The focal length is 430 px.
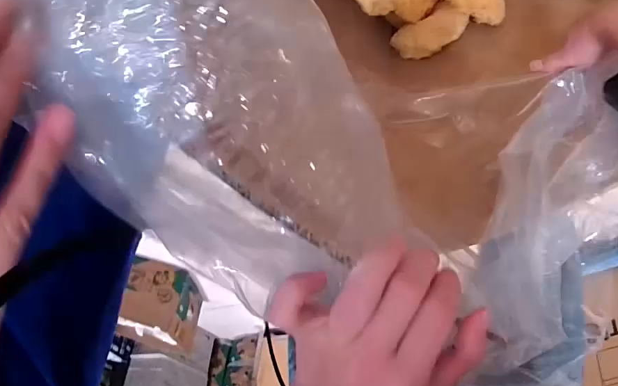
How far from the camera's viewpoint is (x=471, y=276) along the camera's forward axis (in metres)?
0.349

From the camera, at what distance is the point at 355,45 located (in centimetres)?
66.9

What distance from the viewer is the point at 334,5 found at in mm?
659

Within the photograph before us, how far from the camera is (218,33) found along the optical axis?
0.136 m

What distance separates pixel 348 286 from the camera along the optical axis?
189 millimetres

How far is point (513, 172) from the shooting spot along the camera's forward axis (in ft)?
1.155

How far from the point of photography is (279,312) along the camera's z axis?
19.8 centimetres
